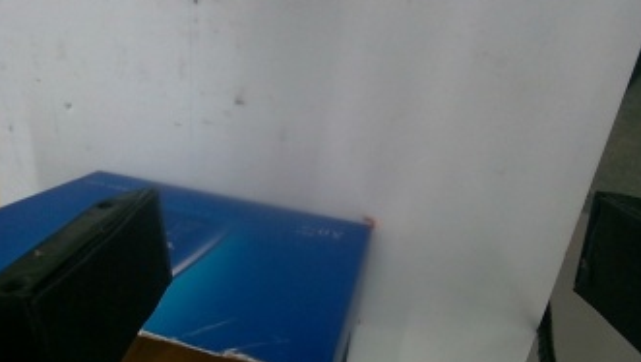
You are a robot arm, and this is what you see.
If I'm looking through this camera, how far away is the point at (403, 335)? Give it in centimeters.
Its depth is about 35.1 centimeters.
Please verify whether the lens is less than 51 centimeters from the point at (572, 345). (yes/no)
No.
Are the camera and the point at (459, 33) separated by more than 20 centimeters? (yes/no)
Yes.
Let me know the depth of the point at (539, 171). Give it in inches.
It's roughly 11.3 inches from the lens.
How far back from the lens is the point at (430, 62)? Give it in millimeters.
Its depth is about 280 millimeters.
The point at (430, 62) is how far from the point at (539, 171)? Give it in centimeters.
roughly 10.6 centimeters
